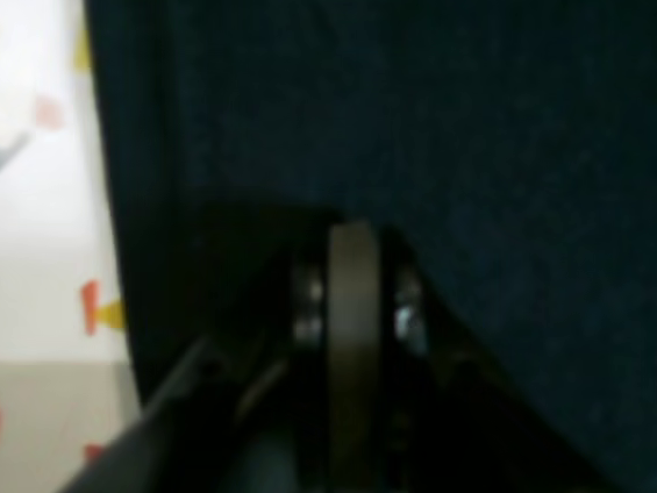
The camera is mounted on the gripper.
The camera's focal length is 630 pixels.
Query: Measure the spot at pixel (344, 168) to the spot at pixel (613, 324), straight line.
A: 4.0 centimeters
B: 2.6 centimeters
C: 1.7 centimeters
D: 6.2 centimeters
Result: D: 6.2 centimeters
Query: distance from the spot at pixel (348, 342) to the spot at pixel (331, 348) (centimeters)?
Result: 0.3 centimeters
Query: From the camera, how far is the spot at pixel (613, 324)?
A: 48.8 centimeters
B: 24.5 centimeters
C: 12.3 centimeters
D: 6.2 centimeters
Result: C: 12.3 centimeters
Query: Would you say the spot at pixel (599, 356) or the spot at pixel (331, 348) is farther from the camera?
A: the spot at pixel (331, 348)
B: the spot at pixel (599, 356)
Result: B: the spot at pixel (599, 356)
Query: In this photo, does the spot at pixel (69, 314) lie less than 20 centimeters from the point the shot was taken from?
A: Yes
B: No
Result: A: Yes
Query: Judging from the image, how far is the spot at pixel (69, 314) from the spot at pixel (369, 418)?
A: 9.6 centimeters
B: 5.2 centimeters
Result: B: 5.2 centimeters
